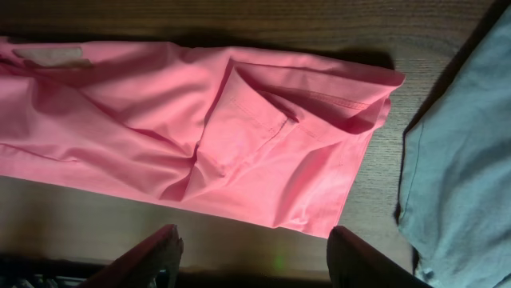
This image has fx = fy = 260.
1. Along the direction of approach, how far does the pink fabric at [222, 132] lie ahead of the tips (mm)? Answer in JSON.
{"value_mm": 118}
2. Which side would I find the pink fabric at [222, 132] on relative to my fingers, left or right? Answer in JSON.
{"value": "left"}
